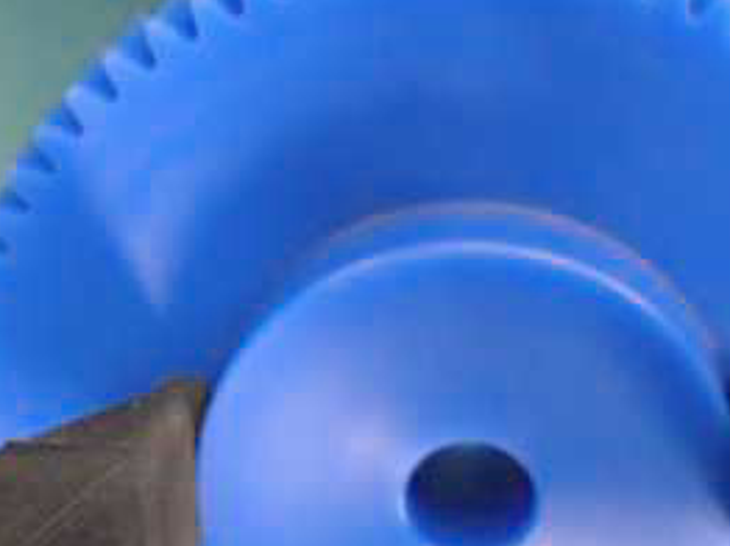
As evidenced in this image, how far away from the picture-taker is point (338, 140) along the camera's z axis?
162 millimetres

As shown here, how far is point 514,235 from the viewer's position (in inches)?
5.99

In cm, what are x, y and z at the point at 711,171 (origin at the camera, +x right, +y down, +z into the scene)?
(3.2, -0.9, 16.1)

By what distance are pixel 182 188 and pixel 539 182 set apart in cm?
3.3

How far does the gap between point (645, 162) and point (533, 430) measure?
0.087 ft

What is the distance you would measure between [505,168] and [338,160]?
1.5 cm

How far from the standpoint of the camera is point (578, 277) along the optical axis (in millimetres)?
150

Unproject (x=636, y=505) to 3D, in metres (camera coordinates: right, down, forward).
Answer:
(0.024, 0.021, 0.158)

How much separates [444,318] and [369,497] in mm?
19

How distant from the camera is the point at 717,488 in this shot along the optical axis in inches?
6.18

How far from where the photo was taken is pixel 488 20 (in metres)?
0.157

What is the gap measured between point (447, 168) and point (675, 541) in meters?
0.040

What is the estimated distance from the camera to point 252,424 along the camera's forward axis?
156mm

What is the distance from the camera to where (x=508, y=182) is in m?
0.161

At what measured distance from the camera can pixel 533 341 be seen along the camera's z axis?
153 millimetres

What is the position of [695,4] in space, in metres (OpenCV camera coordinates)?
(0.030, -0.024, 0.159)

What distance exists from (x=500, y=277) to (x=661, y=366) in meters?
0.016

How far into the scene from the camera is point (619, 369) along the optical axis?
0.502 ft
